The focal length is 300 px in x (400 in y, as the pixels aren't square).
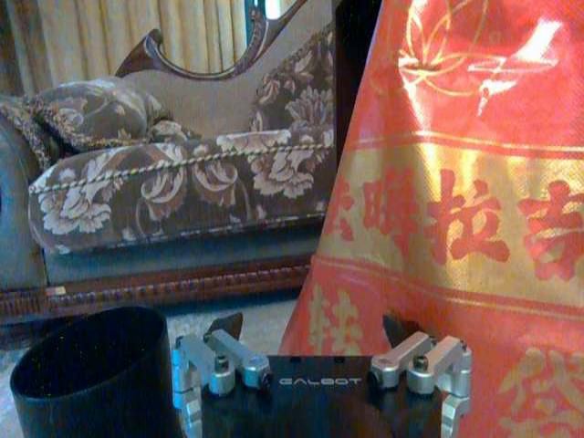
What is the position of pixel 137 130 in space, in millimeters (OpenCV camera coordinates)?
(-578, -261, 1079)

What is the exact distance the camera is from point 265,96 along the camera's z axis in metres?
1.492

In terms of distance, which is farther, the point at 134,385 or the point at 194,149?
the point at 194,149

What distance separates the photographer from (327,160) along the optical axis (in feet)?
3.019

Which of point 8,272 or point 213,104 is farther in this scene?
point 213,104

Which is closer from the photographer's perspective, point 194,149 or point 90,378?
point 90,378

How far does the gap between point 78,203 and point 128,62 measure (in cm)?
110.2

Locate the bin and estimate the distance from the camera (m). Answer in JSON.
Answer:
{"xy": [92, 373], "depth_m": 0.585}

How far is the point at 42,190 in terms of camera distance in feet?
2.735

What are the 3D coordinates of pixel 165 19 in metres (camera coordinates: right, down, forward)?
(-0.950, -1.126, 2.153)

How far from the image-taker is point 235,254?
1.016 meters

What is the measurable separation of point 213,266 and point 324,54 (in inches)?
39.75

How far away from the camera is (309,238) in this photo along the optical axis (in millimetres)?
1038

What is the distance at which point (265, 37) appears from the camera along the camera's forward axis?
69.85 inches

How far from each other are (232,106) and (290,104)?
1.336ft

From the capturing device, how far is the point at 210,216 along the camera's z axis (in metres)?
0.884

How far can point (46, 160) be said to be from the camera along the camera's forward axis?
91.9 centimetres

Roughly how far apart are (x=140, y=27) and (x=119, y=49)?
0.207m
